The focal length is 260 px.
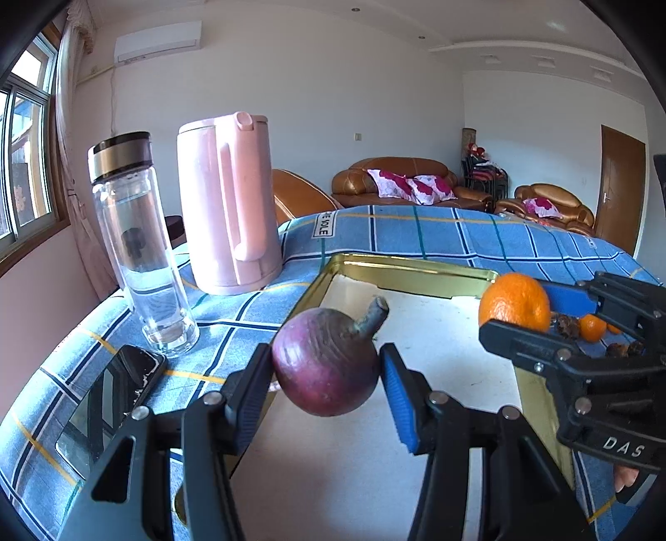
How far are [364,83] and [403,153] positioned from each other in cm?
109.8

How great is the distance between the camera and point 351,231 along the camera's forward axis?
1.292ft

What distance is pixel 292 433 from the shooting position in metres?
0.15

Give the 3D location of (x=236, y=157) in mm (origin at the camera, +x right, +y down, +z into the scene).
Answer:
(-83, -118, 205)

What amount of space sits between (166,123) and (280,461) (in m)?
2.45

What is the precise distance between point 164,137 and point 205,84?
60.2 cm

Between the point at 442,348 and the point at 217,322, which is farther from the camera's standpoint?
the point at 217,322

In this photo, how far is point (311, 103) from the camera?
84.41 inches

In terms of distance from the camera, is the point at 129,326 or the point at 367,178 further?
the point at 367,178

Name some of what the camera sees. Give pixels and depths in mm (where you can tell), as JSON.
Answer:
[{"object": "metal cap", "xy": [121, 157]}, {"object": "black phone", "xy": [108, 400]}, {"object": "stubby grey stem", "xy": [374, 318], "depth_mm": 103}, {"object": "tall pink plastic kettle", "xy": [227, 204], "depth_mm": 249}, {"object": "gold-rimmed rectangular metal tray", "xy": [400, 271], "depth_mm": 280}]

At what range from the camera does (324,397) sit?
95 millimetres

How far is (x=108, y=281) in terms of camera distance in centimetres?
151.8

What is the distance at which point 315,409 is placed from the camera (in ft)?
0.32

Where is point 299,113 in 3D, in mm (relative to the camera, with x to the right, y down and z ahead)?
(-258, -1720, 2137)

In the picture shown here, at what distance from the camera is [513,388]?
0.509ft

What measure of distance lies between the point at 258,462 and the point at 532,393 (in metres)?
0.20

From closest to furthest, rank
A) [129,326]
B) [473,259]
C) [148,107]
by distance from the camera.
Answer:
[129,326] < [473,259] < [148,107]

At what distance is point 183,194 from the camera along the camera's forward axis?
270 millimetres
